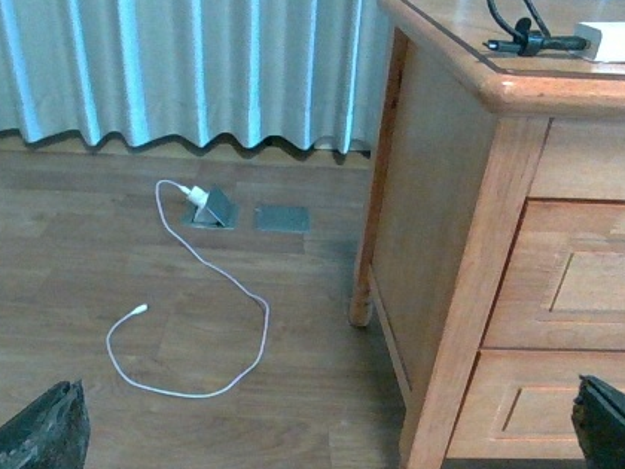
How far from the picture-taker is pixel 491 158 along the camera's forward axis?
44.3cm

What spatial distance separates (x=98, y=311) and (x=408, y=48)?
0.64m

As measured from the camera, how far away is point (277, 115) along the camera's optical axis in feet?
5.20

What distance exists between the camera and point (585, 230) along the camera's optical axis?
1.598 ft

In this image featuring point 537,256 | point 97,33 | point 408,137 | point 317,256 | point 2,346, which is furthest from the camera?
point 97,33

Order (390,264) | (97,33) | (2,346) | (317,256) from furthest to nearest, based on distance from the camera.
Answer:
(97,33) → (317,256) → (2,346) → (390,264)

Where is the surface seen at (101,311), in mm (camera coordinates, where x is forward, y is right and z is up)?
(979, -358, -131)

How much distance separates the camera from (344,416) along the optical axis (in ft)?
2.67

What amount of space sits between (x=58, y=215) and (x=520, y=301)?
3.419 feet

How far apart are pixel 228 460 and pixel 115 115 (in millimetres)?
1076

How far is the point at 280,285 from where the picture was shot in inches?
42.82

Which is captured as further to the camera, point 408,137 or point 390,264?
point 390,264

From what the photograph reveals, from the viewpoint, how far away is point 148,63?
1.48 m

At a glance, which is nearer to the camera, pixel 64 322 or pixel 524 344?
pixel 524 344

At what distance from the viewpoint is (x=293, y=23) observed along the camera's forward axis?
1.46 meters

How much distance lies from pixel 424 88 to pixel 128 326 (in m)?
0.61

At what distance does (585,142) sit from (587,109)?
0.03 m

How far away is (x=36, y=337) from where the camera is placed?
90.9 centimetres

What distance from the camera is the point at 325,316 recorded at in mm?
1012

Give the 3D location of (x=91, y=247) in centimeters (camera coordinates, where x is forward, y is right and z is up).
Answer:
(115.0, -43.9, -2.6)

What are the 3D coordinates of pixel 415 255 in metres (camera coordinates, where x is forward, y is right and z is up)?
(0.642, 0.109, -0.023)

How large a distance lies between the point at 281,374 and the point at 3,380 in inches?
16.23

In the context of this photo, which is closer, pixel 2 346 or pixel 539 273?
pixel 539 273
